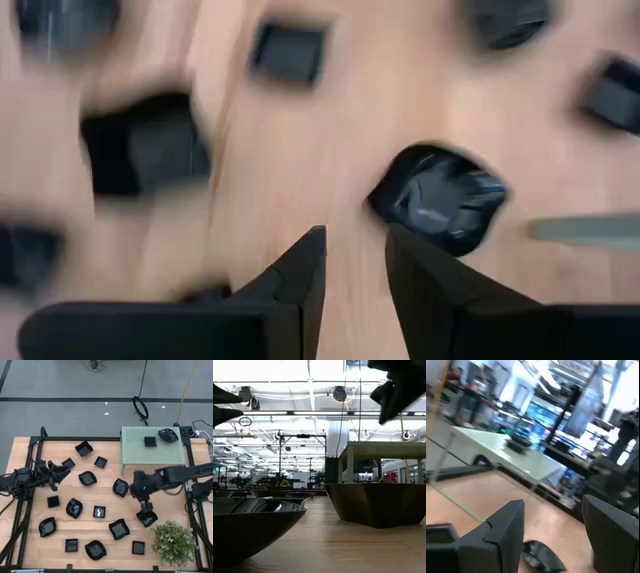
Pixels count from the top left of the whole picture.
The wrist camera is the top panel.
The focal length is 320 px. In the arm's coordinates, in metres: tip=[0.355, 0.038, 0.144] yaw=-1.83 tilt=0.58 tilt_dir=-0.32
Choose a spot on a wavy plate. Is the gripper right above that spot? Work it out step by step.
Wavy plate: at (440, 198)
Going straight down, the gripper lands at: (328, 247)
Gap right in the image ≈ 0.084 m
Gap up in the image ≈ 0.037 m
Image right, in the arm's axes = (cos(yaw), sin(yaw)) = (cos(-1.83), sin(-1.83)) = (-0.256, -0.967)
Image up, in the arm's axes = (-sin(yaw), cos(yaw)) = (0.967, -0.256)
Move = gap right × image right + gap up × image up = 0.084 × (-0.256, -0.967) + 0.037 × (0.967, -0.256) = (0.014, -0.091) m
Goal = tip + move = (0.355, 0.038) + (0.014, -0.091) = (0.369, -0.053) m
Distance to move = √(0.014² + (-0.091)²) = 0.092 m
Lined up (within 0.02 m)? 0.092 ≥ 0.02, so no
